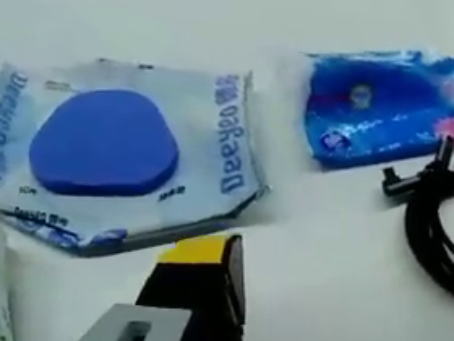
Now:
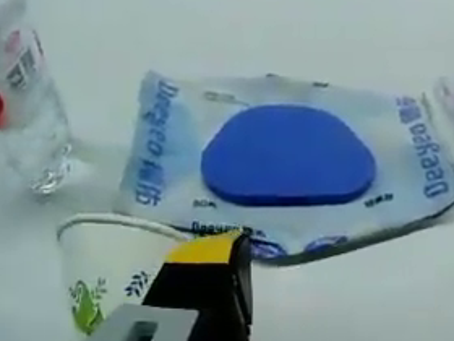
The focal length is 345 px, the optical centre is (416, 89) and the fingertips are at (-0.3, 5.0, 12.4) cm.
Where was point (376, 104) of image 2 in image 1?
[196, 85]
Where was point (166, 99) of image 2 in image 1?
[16, 90]
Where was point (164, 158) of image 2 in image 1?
[7, 146]
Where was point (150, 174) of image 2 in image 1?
out of view
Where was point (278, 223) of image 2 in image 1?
[80, 212]
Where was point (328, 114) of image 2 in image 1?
[144, 98]
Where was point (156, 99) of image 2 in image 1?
[6, 90]
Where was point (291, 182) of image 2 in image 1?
[96, 171]
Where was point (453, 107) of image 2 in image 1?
[289, 86]
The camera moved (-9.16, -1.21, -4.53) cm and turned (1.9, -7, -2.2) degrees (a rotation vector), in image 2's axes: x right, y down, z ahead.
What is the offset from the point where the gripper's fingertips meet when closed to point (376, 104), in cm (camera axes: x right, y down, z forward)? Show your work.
In image 1: (196, 85)
Lens distortion: too large to triangulate
Depth ~ 25.7 cm
Right of the camera = (x - centre x) * depth / focal length = (376 - 416) * 25.7 / 345 = -3.0 cm
Down from the camera = (y - centre y) * depth / focal length = (104 - 89) * 25.7 / 345 = 1.1 cm
From the fingertips = (right, down, depth) - fingertips = (-3.0, 1.1, 25.7) - (-0.3, 5.0, 12.4) = (-2.7, -3.9, 13.3) cm
Between the fingers? no
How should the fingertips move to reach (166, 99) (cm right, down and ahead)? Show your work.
In image 1: (16, 90)
Lens distortion: too large to triangulate
Depth ~ 18.5 cm
Right of the camera ~ -16.6 cm
Down from the camera ~ 0.7 cm
From the fingertips = (right, down, depth) - fingertips = (-16.6, 0.7, 18.5) - (-0.3, 5.0, 12.4) = (-16.3, -4.3, 6.1) cm
Between the fingers? no
